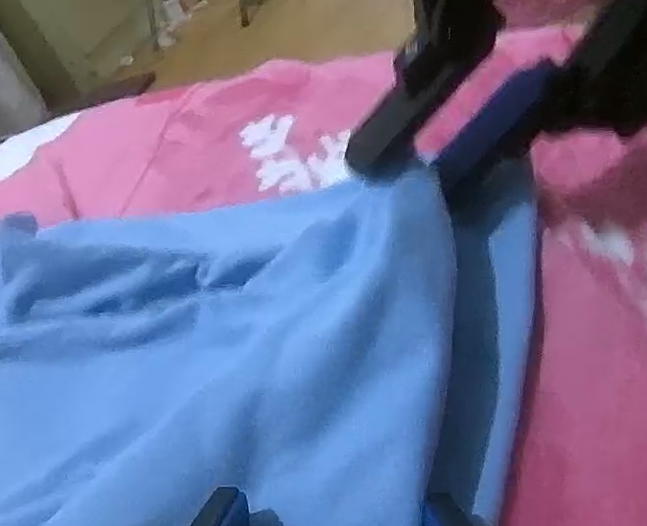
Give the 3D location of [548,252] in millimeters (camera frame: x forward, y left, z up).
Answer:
(203, -64, 4)

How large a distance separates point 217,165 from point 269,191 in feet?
0.15

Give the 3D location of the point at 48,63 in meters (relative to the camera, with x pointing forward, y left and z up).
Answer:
(1.875, 0.753, 0.561)

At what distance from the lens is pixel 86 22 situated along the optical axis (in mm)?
1952

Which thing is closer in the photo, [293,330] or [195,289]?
[293,330]

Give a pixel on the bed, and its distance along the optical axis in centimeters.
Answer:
(172, 149), 34.7 centimeters

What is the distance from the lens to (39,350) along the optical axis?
0.768 ft

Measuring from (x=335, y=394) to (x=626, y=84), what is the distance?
121 millimetres

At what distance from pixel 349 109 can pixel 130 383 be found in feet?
0.49

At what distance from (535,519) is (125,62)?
6.970 ft

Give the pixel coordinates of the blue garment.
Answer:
(153, 396)

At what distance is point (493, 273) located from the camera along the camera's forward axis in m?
0.20

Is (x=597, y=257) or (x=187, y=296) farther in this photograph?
(x=187, y=296)

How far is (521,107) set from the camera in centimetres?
19.9

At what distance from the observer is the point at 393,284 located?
0.19 meters

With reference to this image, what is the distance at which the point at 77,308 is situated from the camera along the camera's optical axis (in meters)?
0.24

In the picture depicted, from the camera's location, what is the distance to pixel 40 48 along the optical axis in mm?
1846

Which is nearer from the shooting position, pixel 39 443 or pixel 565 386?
pixel 565 386

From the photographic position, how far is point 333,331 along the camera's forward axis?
181 millimetres
